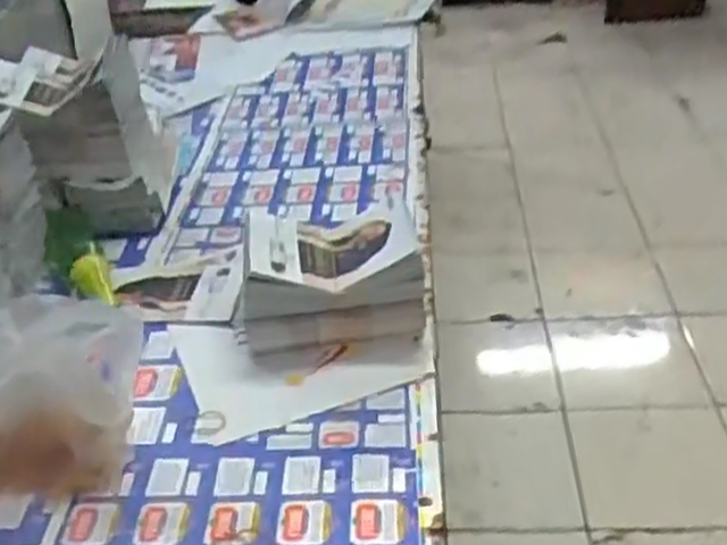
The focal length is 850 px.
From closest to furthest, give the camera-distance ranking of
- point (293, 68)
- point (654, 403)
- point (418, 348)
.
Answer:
point (418, 348), point (293, 68), point (654, 403)

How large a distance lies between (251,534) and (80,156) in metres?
0.50

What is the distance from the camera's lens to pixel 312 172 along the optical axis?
3.956 feet

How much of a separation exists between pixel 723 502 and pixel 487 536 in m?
0.42

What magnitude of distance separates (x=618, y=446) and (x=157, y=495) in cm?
114.0

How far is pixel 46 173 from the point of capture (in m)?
0.95

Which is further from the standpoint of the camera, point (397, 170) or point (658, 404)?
point (658, 404)

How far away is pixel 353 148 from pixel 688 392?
99.4cm

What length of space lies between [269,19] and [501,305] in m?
0.98

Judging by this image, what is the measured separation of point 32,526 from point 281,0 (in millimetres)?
1345

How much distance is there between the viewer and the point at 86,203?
40.01 inches

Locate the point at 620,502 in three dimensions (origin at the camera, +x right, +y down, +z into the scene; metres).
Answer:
(0.459, 0.411, 1.541)

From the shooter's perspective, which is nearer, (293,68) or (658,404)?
(293,68)

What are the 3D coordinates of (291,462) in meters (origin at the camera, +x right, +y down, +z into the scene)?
(-0.063, 0.165, 0.737)

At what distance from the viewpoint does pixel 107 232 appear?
106.4 centimetres

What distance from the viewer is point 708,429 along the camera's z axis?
5.514 feet

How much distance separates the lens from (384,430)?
0.77m

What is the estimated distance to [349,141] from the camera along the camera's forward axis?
1.26 m

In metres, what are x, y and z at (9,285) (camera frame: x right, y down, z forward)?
(-0.388, 0.014, 0.921)

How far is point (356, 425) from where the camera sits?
2.553 feet

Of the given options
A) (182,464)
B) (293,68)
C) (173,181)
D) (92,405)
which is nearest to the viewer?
(92,405)

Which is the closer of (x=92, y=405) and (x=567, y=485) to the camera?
(x=92, y=405)

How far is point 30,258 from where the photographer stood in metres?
0.99
